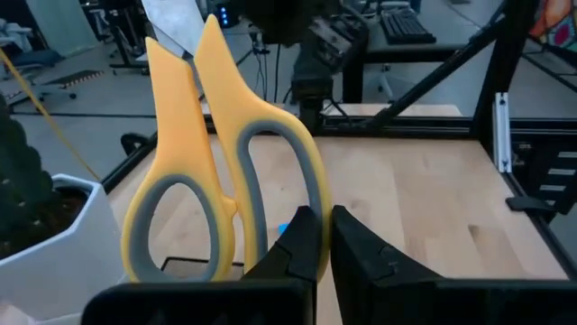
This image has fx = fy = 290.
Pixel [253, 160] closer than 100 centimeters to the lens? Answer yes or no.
yes
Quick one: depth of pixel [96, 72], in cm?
430.6
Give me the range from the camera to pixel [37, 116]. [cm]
319.2
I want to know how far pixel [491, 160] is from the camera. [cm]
56.2
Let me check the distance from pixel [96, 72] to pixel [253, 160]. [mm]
4830
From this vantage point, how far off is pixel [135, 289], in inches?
1.4
